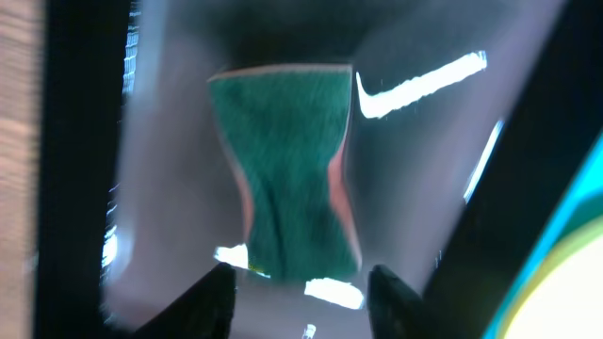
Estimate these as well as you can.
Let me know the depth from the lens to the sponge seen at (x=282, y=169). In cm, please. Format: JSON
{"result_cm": 12.3}
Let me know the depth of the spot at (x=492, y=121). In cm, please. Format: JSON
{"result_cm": 13.7}
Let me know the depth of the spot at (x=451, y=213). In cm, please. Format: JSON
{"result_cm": 15.1}
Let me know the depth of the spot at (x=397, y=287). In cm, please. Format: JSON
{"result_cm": 7.6}
